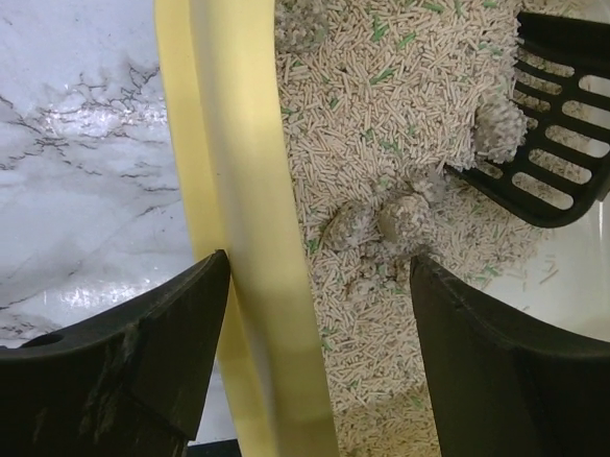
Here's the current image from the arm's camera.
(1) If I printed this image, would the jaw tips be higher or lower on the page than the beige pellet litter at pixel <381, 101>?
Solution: Lower.
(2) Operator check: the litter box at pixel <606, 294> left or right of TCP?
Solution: Right.
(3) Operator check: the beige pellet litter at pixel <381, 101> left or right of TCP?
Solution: Right.
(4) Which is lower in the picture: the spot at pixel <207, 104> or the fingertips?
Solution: The fingertips.
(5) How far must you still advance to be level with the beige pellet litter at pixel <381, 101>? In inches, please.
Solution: 4.0 in.
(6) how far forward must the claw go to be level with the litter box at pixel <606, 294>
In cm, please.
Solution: 6.4 cm.
